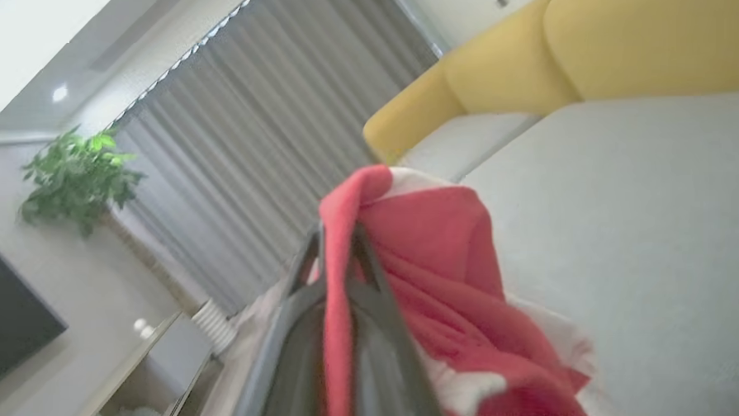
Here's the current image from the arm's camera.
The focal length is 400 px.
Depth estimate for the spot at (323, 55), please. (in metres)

3.38 metres

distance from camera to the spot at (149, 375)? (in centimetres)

216 centimetres

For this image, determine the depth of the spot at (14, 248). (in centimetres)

222 centimetres

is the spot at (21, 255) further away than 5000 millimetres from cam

no

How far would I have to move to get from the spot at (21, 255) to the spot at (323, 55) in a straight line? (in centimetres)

260 centimetres

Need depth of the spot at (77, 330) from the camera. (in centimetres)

226 centimetres

